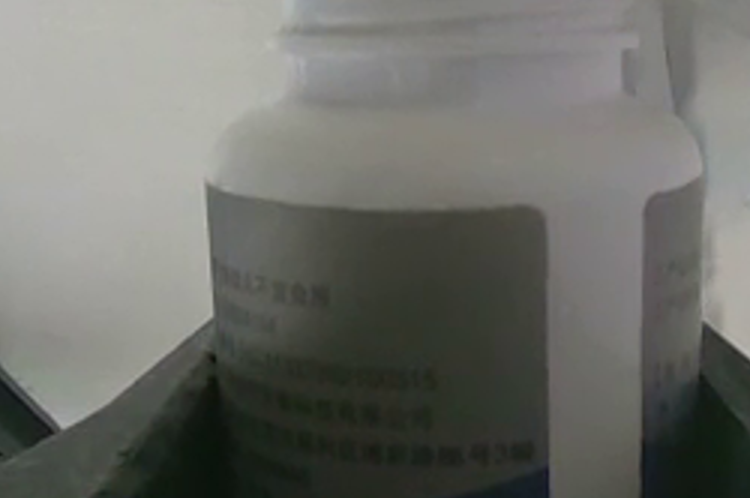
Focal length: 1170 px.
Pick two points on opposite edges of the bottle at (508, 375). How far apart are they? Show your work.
Real span: about 4.6 cm
Opposite edges: (220, 375), (694, 375)
Span in the image = 694 - 220 = 474 px
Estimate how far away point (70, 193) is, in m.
0.231
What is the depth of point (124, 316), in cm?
27.8
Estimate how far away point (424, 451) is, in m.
0.101
